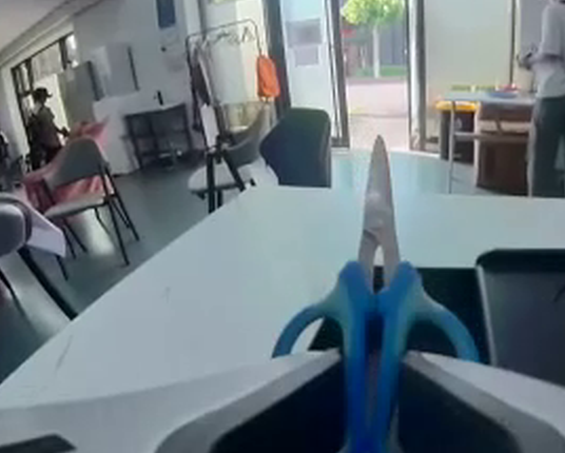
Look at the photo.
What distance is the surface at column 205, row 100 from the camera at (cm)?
387 cm.
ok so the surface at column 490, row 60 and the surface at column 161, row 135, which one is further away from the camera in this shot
The surface at column 161, row 135.
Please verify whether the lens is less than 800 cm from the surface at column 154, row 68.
Yes.
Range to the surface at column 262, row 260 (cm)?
46 cm.
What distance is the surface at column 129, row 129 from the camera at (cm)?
444 cm.
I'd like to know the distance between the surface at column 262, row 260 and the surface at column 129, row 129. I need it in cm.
474 cm.
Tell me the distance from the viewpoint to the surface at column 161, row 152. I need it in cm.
456 cm.
